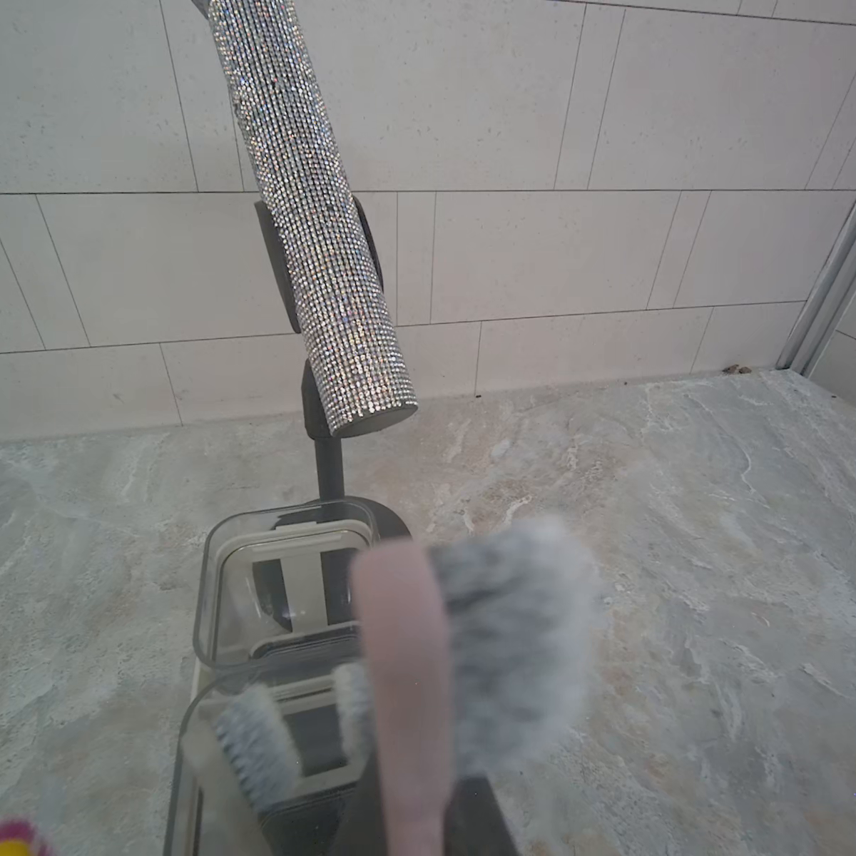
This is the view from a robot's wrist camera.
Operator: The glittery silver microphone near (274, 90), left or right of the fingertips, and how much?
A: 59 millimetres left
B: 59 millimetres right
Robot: A
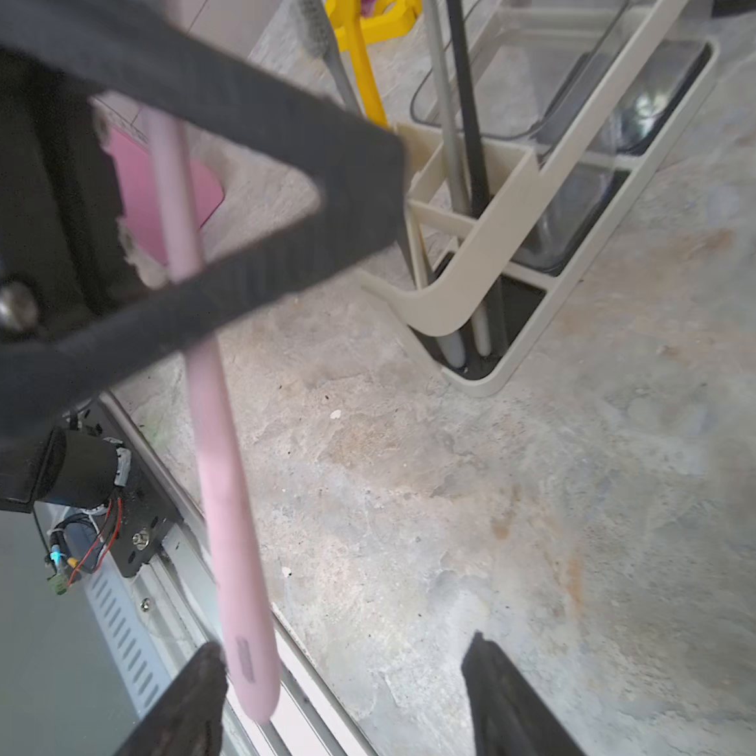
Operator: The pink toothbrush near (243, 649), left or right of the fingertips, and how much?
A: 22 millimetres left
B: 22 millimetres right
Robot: A
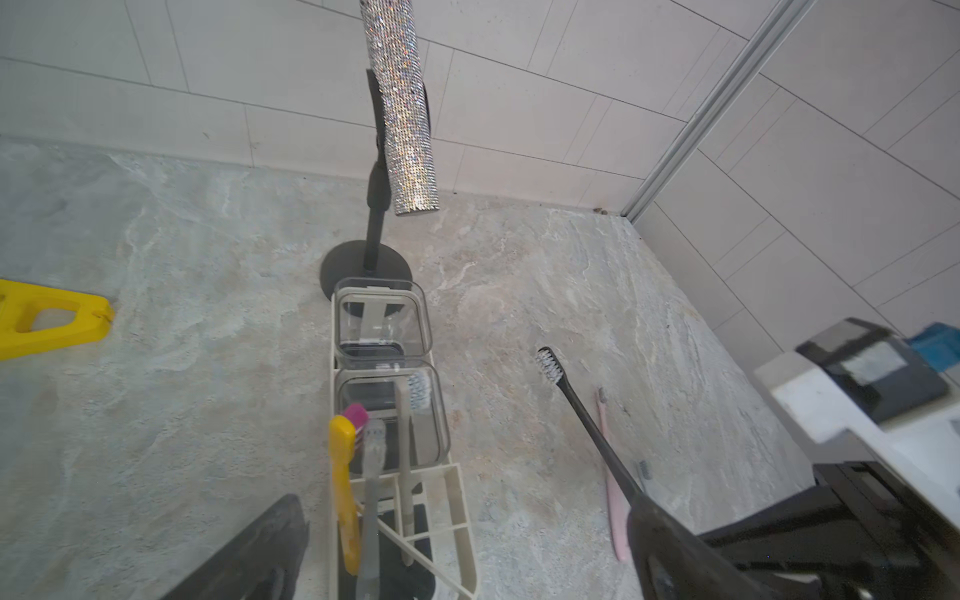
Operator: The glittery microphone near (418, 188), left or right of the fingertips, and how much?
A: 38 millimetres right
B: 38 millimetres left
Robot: B
